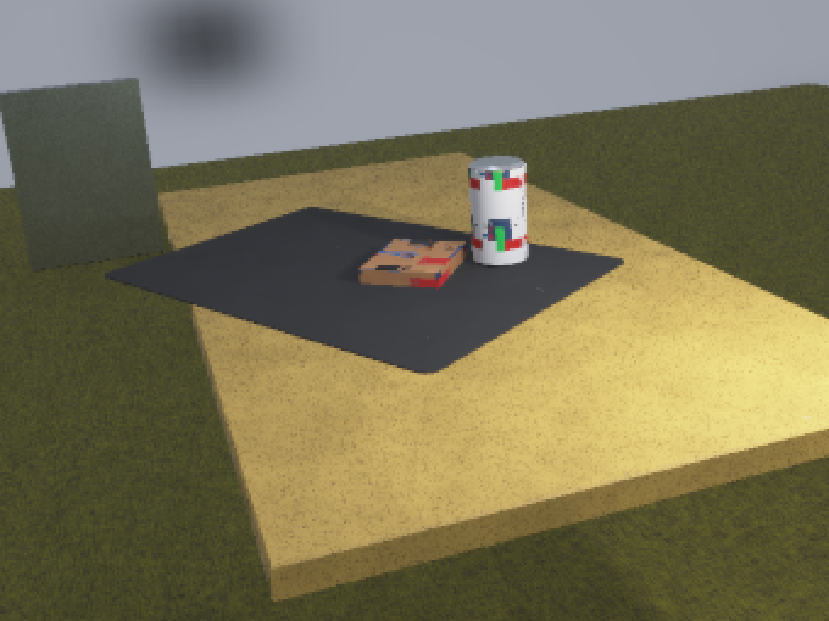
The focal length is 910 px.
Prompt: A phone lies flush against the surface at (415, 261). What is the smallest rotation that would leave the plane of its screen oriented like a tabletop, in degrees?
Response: 2

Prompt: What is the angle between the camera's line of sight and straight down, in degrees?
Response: 69

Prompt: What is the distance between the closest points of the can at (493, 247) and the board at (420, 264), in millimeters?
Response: 11

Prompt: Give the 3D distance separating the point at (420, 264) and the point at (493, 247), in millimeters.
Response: 89

